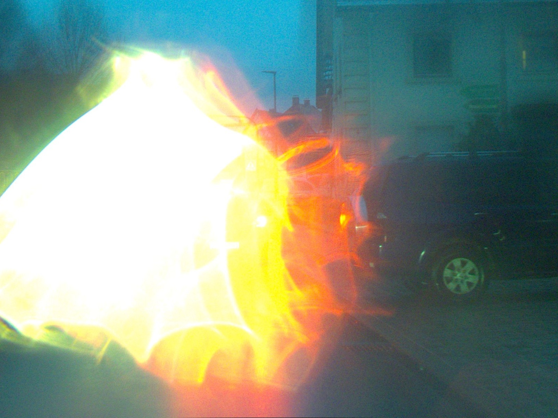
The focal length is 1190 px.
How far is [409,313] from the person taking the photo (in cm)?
1467

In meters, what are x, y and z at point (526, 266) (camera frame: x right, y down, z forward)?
(3.03, 0.70, 14.63)

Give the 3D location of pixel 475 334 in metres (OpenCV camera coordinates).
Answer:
(2.00, 1.27, 12.17)

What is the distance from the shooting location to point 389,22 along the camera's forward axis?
34.0 m

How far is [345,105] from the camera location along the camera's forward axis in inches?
1597

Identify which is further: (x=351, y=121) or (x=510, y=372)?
(x=351, y=121)

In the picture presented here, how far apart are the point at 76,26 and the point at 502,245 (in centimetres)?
5329

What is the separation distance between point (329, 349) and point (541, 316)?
318 cm

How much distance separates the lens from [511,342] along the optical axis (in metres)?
11.4

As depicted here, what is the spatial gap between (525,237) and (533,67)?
66.6 ft

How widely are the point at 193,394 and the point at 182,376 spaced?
78cm

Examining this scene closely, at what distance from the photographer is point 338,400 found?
867cm

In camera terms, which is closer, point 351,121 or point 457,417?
point 457,417

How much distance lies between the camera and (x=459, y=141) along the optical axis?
3416cm

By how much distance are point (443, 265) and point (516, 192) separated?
126cm

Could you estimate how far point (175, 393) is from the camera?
8.89 m

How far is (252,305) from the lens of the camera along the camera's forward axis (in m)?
21.2

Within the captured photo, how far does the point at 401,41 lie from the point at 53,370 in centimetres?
2566

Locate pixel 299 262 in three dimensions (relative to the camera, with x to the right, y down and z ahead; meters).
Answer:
(0.36, 0.95, 21.27)

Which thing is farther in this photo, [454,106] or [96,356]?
[454,106]

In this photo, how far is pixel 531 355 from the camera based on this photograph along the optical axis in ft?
34.8

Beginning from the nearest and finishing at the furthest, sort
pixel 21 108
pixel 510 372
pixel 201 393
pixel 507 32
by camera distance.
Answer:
pixel 201 393
pixel 510 372
pixel 21 108
pixel 507 32

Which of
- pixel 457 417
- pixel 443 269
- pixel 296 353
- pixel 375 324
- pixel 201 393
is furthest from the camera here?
pixel 443 269
